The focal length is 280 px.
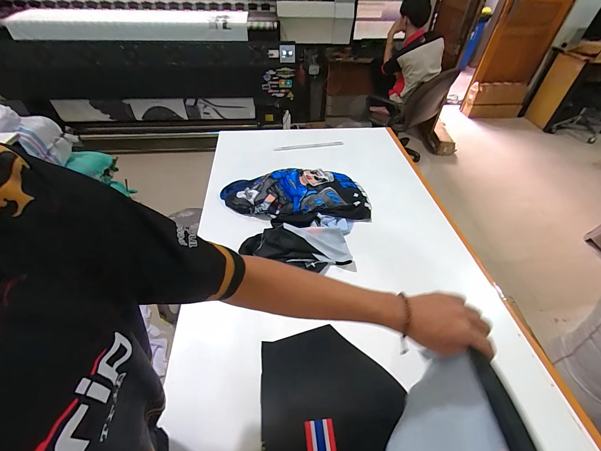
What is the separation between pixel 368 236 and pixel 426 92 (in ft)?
4.99

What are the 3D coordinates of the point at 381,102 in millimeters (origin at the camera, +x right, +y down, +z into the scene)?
(614, -939, 2149)

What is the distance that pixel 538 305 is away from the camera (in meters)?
1.68

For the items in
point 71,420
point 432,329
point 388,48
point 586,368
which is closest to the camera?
point 71,420

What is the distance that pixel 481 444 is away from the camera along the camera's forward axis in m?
0.38

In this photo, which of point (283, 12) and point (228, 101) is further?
point (228, 101)

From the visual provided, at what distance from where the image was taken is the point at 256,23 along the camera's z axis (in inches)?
79.24

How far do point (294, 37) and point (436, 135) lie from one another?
142.0 centimetres

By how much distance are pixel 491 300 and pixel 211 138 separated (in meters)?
2.50

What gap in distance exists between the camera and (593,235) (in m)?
1.85

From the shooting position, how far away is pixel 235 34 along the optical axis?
214.9cm

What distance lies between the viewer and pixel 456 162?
2449 millimetres

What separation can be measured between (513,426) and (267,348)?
42.9cm

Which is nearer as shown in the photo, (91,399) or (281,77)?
(91,399)

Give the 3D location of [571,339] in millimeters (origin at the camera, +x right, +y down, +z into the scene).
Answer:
(984, 415, 1022)

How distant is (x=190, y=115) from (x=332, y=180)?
2110 millimetres

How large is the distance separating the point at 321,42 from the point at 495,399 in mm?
2399

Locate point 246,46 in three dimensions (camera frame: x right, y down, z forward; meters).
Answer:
(-0.390, -1.302, 2.050)

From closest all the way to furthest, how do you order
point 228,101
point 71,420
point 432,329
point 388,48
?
point 71,420 < point 432,329 < point 388,48 < point 228,101

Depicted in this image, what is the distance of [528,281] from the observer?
73.05 inches

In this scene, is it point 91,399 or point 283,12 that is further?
point 283,12

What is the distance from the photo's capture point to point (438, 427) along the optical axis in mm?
413

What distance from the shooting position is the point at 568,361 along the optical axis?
1.02 metres
